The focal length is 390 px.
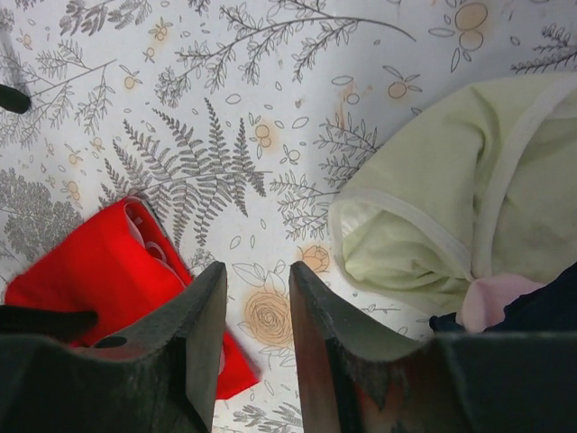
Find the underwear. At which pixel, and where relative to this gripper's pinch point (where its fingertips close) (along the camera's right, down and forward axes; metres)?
(99, 271), offset (-0.137, 0.024, 0.147)

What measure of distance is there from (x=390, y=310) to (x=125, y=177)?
0.679ft

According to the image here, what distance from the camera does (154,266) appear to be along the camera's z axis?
271mm

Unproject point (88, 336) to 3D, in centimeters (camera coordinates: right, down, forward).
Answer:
(-17.4, 10.4, 32.5)

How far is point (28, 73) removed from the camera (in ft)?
0.973

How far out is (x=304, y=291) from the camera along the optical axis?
0.109 meters

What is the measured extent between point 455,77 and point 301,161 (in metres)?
0.088

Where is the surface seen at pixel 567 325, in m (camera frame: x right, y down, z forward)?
(0.086, 0.034, 0.126)

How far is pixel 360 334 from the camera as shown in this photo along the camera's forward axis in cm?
7.9

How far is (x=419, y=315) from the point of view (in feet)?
0.737

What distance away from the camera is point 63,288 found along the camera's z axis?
32.2 centimetres

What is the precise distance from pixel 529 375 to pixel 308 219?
20.3 centimetres

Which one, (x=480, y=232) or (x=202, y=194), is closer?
(x=480, y=232)

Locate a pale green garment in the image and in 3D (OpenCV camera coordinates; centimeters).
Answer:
[487, 199], at (8.9, -0.8, 18.3)

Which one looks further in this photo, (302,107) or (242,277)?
(242,277)

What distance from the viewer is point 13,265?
0.374 metres

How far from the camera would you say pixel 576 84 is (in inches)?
6.62

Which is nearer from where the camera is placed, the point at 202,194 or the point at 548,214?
the point at 548,214

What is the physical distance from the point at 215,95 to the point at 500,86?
15.2 cm
